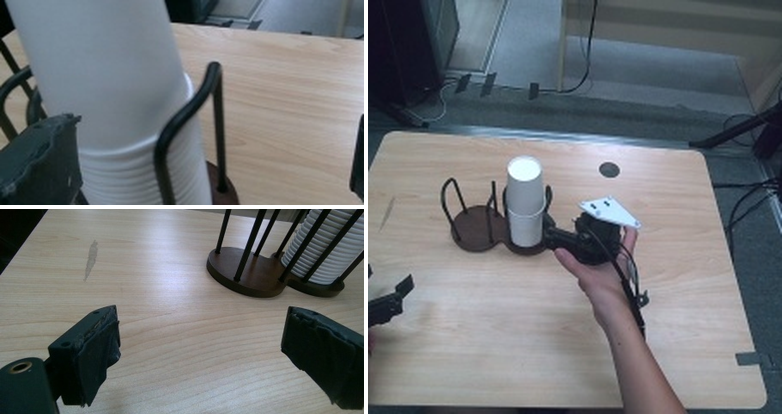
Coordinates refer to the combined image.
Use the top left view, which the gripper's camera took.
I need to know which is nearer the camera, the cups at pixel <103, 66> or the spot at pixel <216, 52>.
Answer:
the cups at pixel <103, 66>
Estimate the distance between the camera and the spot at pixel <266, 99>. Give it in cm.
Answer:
34.1 cm
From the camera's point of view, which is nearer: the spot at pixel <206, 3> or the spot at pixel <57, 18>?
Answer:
the spot at pixel <57, 18>
